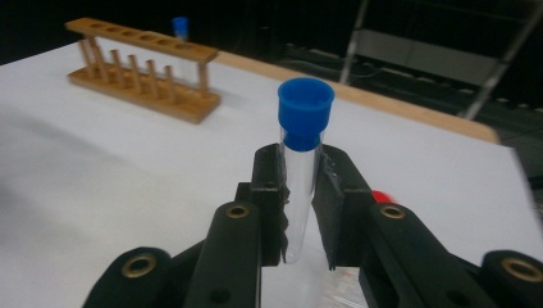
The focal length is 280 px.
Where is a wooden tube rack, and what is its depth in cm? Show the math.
Location: (183, 100)
Edge pixels: (132, 101), (151, 32)
Size in pixels = √((151 − 132)² + (101 − 32)²) = 72 px
Actual size ≈ 10.4 cm
Distance = focal length × actual size ÷ size in pixels = 280 × 10.4 ÷ 72 = 40.4 cm
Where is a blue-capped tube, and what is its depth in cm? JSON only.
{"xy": [306, 94], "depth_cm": 6.9}
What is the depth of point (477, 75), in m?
1.481
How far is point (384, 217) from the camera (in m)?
0.067
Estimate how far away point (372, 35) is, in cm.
161.5
